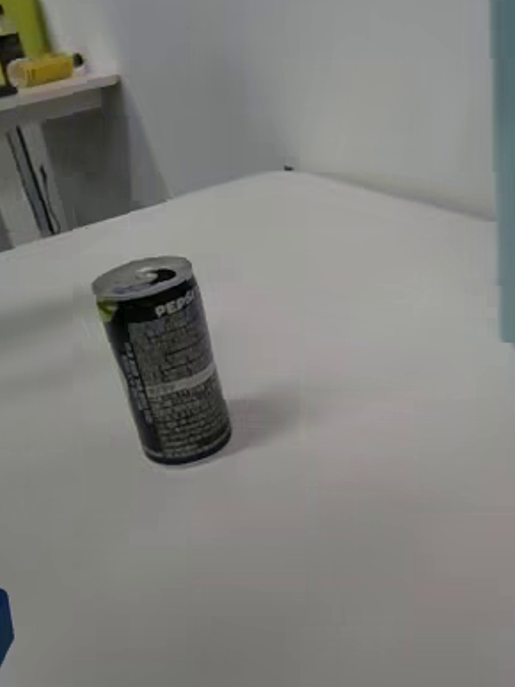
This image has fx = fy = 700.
**Question:** I need the actual distance from the spot at x=279, y=363 to the spot at x=320, y=618, not the on-screen one. I need it in centimeters. A rough figure will do.
**Answer:** That's roughly 23 centimetres.

**Question:** Depth-wise, the spot at x=389, y=336 or the spot at x=162, y=196: which comes first?
**Answer:** Going with the spot at x=389, y=336.

**Question:** What distance is the spot at x=29, y=462 from the camera at? I need it in centimeters. A rough figure will do.
**Answer:** It's about 42 centimetres away.

**Question:** Say whether the spot at x=270, y=293 is located less than 120 centimetres from the camera that shot this. True or false?
**Answer:** true

**Question:** So how far away from us is the spot at x=279, y=363 in this picture? I need it in centimeters. A rough figure will do.
**Answer:** Maybe 48 centimetres.

**Question:** distance from camera to the spot at x=320, y=618? I need it in centimeters. A rough figure will do.
**Answer:** That's 27 centimetres.

